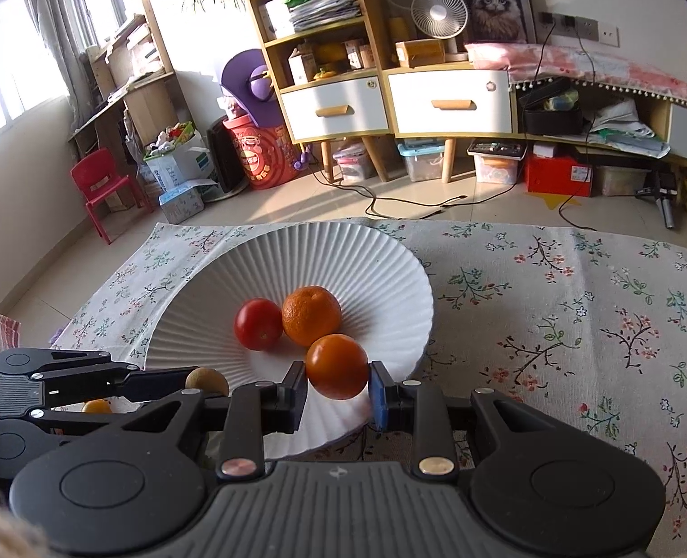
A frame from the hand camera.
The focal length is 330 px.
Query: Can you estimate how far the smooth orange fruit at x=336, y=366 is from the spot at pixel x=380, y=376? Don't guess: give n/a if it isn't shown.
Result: around 2.2 cm
